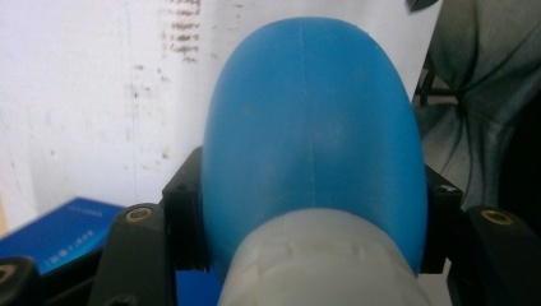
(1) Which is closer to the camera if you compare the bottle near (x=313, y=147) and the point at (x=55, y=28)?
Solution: The bottle near (x=313, y=147) is closer.
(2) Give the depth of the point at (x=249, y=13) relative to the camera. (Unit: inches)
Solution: 10.6 in.
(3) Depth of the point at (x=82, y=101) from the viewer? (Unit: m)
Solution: Depth: 0.323 m.
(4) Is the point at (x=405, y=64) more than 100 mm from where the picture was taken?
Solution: yes
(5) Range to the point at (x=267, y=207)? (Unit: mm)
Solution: Estimated at 68 mm.
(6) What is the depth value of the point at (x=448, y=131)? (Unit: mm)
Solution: Close to 415 mm.
